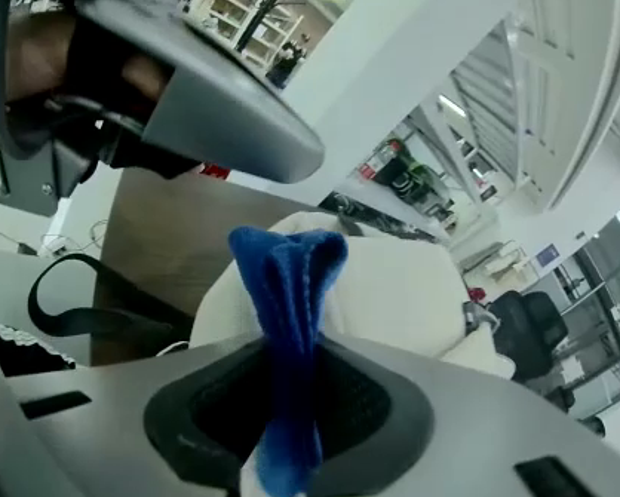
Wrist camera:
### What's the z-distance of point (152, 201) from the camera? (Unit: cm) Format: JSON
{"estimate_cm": 23.5}

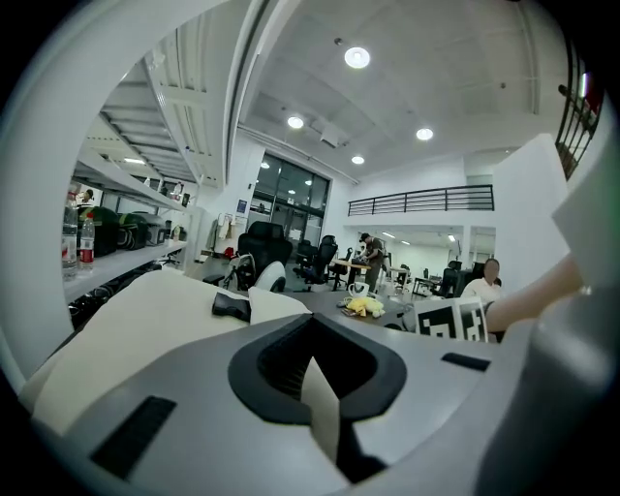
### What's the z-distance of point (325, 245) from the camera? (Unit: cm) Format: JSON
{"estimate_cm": 230.2}

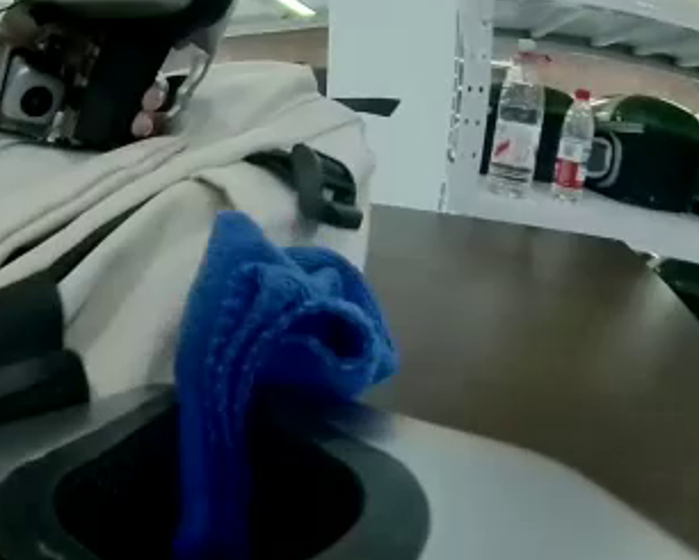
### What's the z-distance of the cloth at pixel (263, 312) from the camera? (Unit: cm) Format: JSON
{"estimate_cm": 9.1}

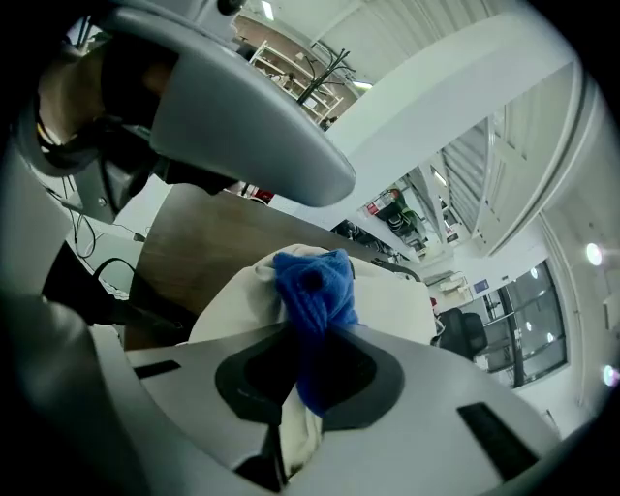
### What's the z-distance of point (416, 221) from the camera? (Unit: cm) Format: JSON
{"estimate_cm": 123.8}

